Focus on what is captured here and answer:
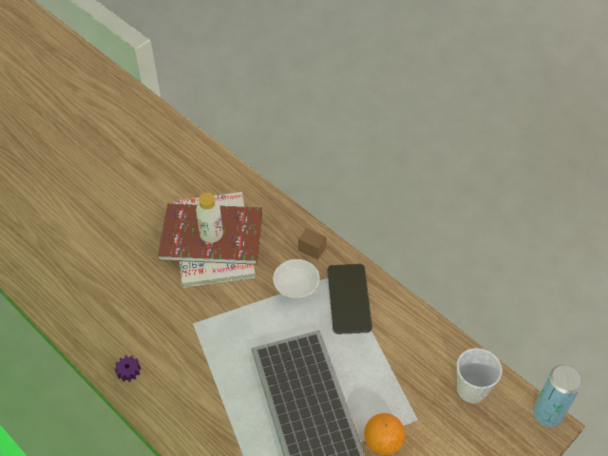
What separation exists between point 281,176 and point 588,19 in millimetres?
1516

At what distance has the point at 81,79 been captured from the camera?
2008 mm

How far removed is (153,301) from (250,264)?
0.645 feet

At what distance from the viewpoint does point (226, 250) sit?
1.68 metres

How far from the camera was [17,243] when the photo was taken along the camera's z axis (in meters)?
1.73

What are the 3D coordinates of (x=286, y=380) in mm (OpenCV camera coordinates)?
(-31, 268, 1528)

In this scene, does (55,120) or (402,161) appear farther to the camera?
(402,161)

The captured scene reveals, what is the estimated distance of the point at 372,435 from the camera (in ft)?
4.68

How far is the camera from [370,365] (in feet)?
5.13

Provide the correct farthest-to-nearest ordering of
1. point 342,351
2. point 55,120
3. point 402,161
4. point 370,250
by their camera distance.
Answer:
point 402,161, point 370,250, point 55,120, point 342,351

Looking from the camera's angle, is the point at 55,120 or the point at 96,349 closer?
the point at 96,349

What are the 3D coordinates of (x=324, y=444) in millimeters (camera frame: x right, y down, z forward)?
(34, 362, 1456)

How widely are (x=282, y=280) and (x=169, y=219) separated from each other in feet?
0.86

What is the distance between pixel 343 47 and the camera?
3482 millimetres

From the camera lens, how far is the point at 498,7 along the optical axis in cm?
363.8

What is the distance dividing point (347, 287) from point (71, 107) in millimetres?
774

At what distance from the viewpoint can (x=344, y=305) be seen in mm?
1631

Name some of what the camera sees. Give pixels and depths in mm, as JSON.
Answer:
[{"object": "book", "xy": [224, 250], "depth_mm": 1681}, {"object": "cup", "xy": [477, 374], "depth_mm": 1541}]
